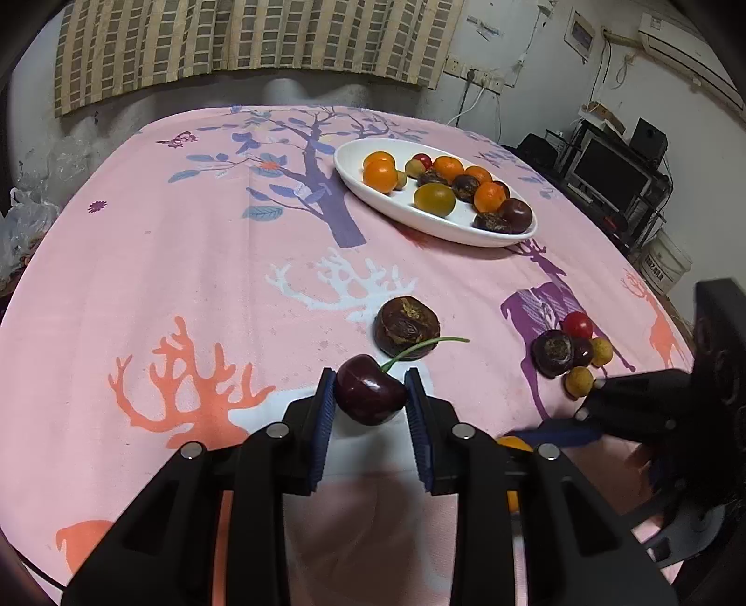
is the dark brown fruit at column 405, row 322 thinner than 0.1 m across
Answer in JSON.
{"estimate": true}
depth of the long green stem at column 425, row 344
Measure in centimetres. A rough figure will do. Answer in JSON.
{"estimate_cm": 16}
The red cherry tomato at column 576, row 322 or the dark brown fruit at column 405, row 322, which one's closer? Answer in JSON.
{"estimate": "dark brown fruit"}
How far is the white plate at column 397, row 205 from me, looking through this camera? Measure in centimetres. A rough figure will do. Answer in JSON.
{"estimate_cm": 23}
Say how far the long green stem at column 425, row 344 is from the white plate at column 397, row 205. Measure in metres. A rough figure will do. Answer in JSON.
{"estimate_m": 0.13}
